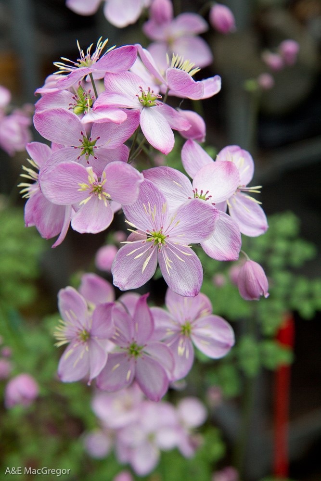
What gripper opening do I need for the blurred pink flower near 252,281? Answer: ~0.8 cm
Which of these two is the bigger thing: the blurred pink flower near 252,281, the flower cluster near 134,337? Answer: the flower cluster
